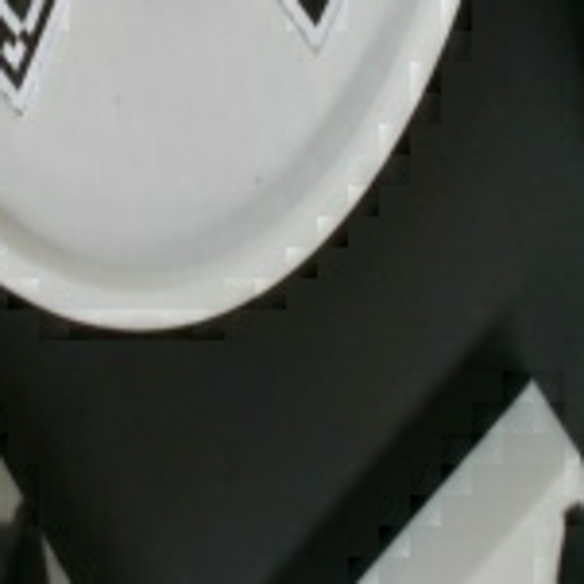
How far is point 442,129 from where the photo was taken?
0.188 meters

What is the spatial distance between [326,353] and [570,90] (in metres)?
0.087

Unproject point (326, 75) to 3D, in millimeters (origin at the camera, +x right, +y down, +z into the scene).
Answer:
(10, -36, 179)

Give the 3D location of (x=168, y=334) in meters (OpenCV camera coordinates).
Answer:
(-0.039, 0.008, 0.192)

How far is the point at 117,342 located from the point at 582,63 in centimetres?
15.0

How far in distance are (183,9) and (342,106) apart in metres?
0.049

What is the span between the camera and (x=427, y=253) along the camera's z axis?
0.195 m

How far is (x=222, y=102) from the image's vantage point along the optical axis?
0.581 ft

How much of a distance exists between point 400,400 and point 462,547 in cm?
3.1

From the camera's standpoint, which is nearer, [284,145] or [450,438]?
[284,145]

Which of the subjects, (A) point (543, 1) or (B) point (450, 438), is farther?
(B) point (450, 438)

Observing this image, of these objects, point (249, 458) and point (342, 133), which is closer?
point (342, 133)

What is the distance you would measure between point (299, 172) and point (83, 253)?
0.067 metres

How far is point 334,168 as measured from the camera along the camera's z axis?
0.182m

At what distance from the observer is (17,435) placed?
194 millimetres

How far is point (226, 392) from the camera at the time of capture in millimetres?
197

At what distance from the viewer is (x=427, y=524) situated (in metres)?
0.200

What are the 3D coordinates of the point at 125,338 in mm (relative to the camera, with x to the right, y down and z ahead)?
(-53, 8, 191)

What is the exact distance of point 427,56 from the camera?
0.180 meters

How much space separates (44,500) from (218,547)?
58 mm

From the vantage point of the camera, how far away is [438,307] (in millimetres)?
198
